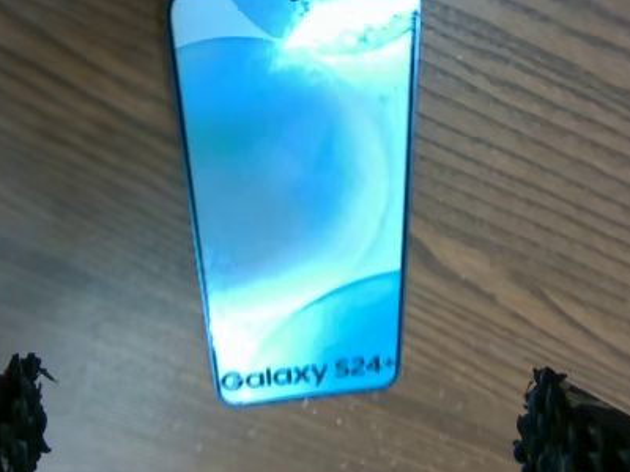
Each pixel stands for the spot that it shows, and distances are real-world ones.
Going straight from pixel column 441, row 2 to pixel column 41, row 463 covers 24.0cm.
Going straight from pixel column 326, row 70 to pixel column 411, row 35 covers 2.8cm.
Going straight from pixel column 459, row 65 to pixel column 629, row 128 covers 7.4cm.
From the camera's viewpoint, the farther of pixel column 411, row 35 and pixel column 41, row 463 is pixel column 41, row 463.
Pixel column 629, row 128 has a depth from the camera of 19.5cm.
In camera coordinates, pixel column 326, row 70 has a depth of 15.8cm.
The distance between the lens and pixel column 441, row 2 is 16.3cm.
